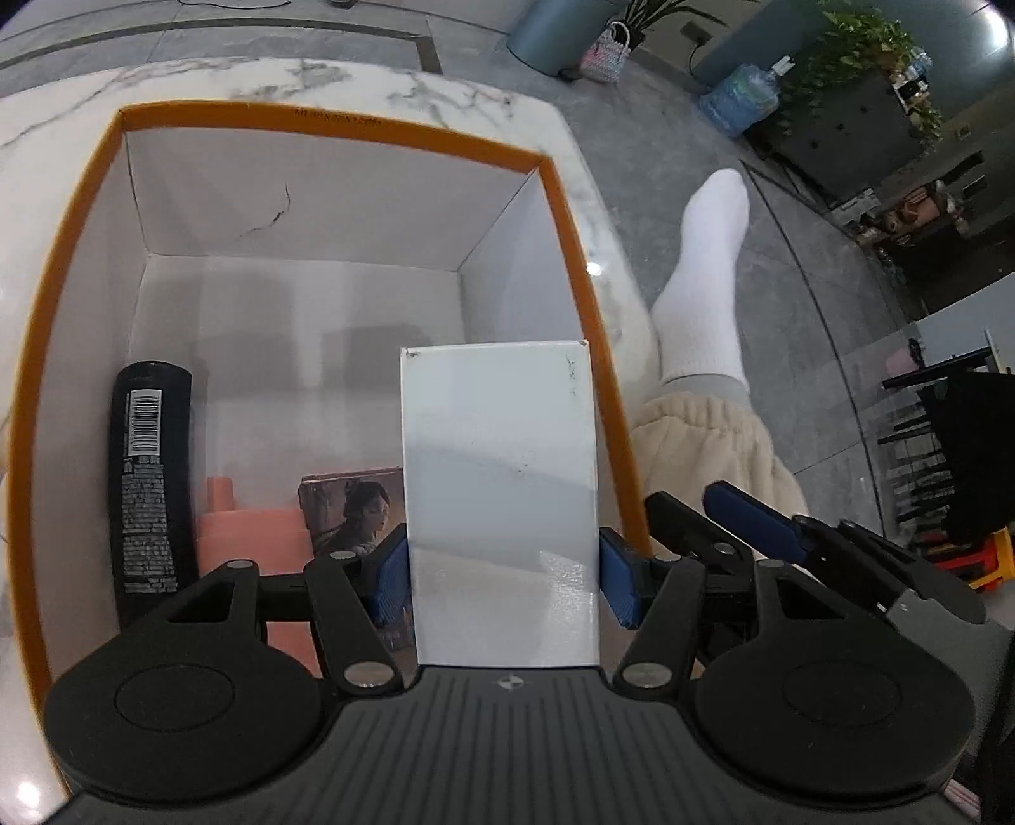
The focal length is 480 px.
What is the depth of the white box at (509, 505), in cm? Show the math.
True size: about 5.4 cm
Edges: (406, 509), (598, 502)
Apparent size = sqrt((598 - 406)^2 + (509 - 502)^2) = 192 px
Depth = focal length * true size / apparent size = 480 * 5.4 / 192 = 13.5 cm
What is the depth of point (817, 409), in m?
1.423
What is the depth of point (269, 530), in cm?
16.5
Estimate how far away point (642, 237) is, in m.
1.160
